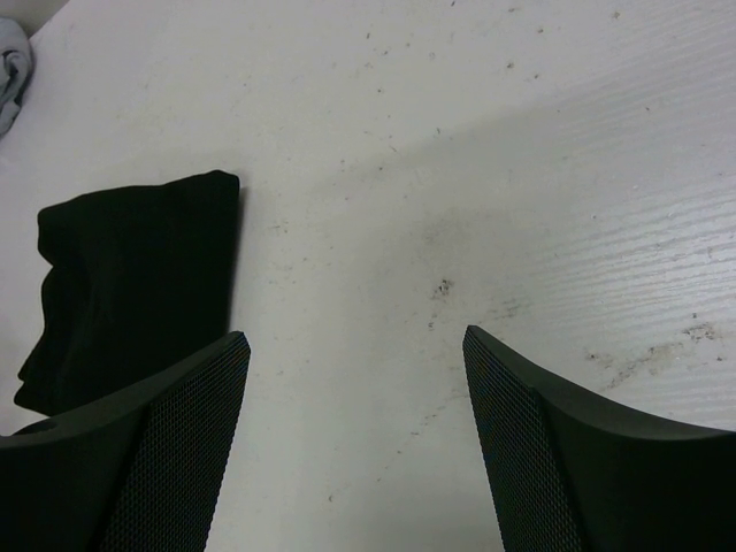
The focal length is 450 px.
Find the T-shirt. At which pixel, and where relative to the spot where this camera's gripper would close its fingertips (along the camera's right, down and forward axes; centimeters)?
(132, 270), offset (-15.2, -2.5, 14.8)

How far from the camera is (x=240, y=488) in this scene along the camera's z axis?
25.2cm

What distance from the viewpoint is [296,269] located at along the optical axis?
260 mm

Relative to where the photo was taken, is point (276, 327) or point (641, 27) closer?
point (641, 27)

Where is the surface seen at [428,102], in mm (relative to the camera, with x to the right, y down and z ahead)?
(30, -92, 233)

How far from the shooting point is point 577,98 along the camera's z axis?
0.631 ft

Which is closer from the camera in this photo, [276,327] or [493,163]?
[493,163]

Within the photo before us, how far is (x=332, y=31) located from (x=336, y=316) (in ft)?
0.588

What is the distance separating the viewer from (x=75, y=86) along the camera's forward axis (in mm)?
475

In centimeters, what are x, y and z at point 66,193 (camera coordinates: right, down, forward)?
(-29.9, -8.5, 44.0)

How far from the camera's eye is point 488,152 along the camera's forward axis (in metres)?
0.210

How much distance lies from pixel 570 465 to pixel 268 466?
0.680 ft

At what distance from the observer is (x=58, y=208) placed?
0.346m

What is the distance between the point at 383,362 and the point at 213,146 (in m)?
0.209

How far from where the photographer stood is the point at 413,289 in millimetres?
218

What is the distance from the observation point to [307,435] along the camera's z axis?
0.235 meters

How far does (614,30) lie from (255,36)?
0.239m

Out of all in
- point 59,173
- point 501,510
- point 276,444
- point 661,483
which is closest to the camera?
point 661,483
